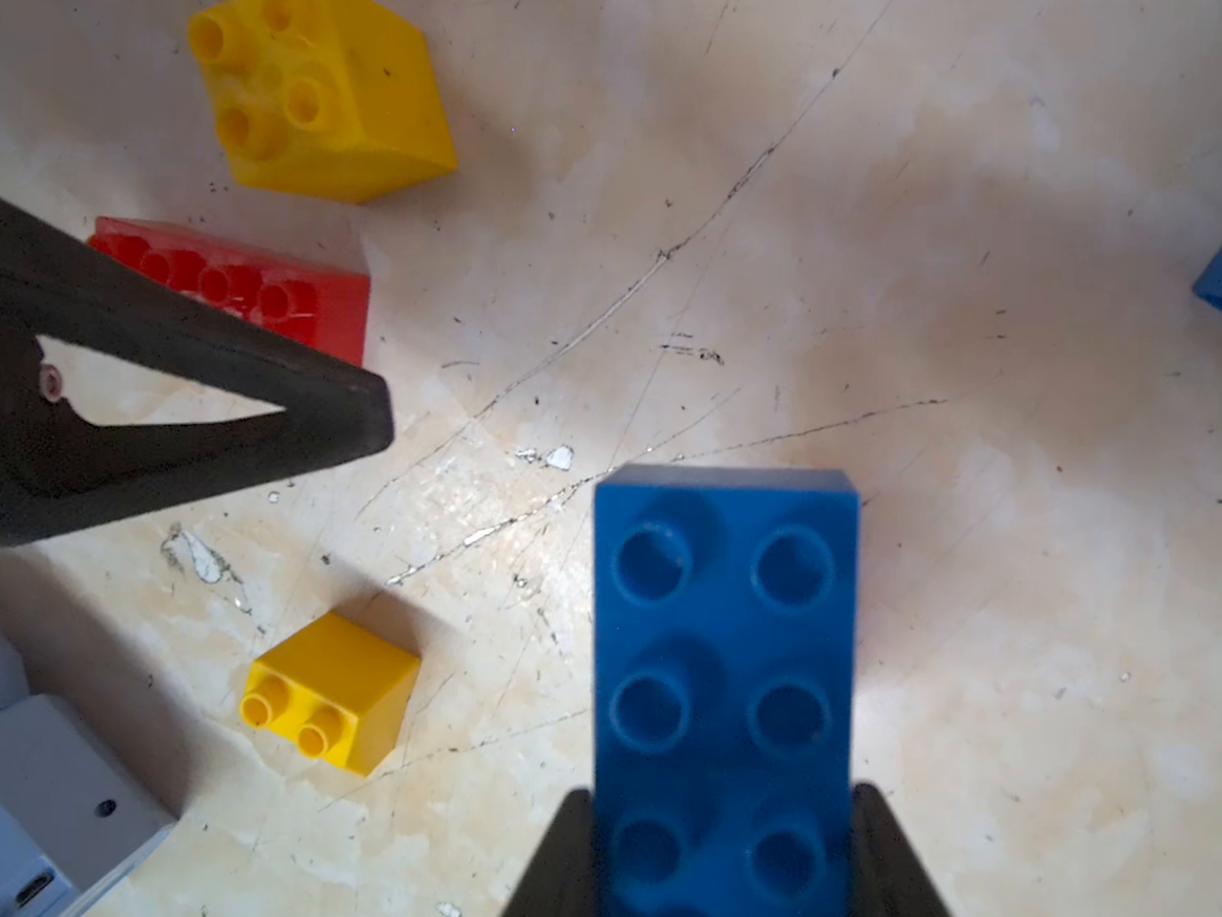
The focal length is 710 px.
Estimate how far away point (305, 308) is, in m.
0.169
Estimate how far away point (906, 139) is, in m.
0.159
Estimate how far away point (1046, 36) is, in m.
0.151
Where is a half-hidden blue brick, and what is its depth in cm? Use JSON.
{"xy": [723, 551], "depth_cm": 8.2}
